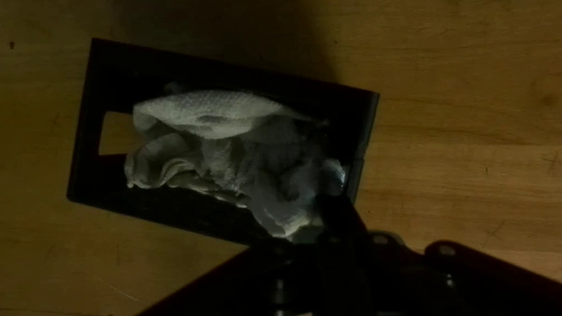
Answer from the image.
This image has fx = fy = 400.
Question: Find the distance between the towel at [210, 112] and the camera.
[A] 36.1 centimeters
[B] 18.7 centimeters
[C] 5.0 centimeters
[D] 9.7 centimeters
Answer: [B]

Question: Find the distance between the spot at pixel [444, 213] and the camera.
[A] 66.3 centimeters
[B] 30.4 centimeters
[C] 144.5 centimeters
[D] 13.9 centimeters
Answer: [B]

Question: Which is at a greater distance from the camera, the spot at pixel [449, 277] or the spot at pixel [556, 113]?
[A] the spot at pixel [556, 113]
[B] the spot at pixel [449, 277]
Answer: [A]

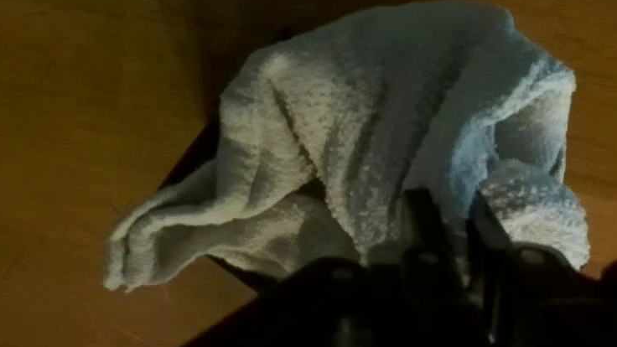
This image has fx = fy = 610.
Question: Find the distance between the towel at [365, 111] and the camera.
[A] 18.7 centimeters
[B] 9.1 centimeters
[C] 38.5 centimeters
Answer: [A]

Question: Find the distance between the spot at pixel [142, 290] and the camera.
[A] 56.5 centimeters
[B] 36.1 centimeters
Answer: [B]

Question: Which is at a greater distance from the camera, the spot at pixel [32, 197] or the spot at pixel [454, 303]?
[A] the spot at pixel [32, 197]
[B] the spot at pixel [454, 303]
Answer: [A]

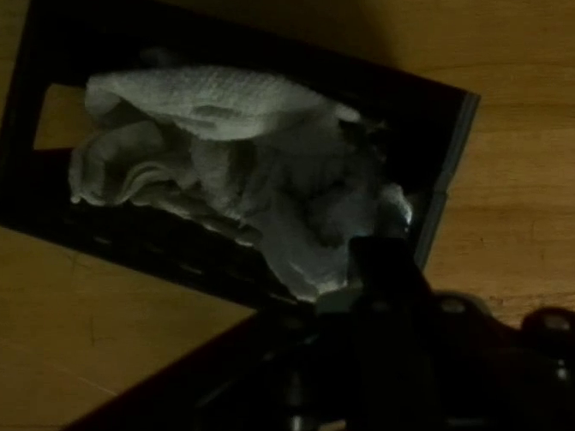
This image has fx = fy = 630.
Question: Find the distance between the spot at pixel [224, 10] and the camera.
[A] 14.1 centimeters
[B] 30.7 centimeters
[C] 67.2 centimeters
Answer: [B]

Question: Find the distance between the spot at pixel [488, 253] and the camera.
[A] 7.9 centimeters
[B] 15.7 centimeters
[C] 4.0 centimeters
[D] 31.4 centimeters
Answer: [D]

